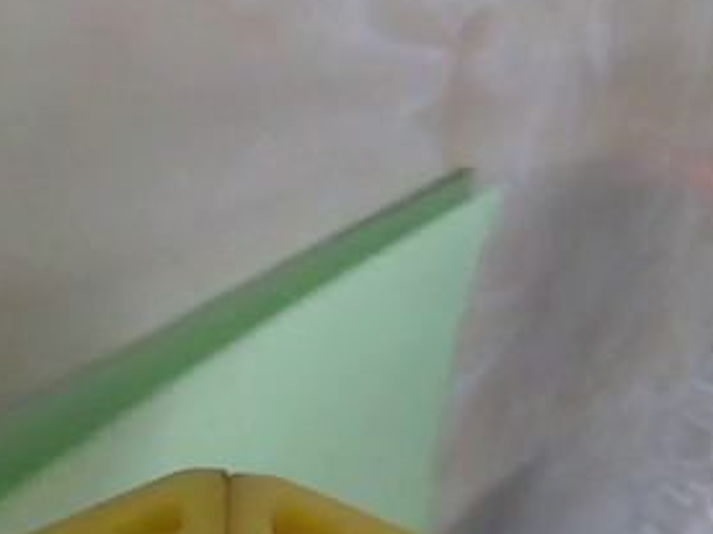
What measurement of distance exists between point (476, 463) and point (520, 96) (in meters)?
0.073

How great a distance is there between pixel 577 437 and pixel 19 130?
0.188 metres

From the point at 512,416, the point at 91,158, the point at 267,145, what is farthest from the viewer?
the point at 512,416

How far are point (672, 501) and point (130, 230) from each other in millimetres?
308

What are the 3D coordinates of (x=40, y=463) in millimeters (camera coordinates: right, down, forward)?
(-30, 19, 96)

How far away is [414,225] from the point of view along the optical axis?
142mm

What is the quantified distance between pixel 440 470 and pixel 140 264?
0.097 meters

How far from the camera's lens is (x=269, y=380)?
0.125 meters

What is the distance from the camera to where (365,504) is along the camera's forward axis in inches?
6.32

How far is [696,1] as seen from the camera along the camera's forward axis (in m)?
0.209

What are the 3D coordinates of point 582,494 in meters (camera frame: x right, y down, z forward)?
(0.054, 0.055, 0.265)

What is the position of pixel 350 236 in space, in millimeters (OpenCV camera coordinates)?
(-1, -4, 129)

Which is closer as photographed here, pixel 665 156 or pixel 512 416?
pixel 512 416

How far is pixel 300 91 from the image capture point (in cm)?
11.0

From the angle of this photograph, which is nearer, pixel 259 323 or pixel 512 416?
pixel 259 323

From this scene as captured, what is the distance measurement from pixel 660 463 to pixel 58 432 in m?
0.264

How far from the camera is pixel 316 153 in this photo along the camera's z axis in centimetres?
11.7

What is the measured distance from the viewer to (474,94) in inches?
5.64

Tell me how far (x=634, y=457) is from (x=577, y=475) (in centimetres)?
4.8

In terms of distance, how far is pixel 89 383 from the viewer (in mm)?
98

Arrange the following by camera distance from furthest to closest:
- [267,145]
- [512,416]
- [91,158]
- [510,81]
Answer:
[512,416], [510,81], [267,145], [91,158]

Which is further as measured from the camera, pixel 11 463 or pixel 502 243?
pixel 502 243

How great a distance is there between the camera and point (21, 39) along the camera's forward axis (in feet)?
0.250
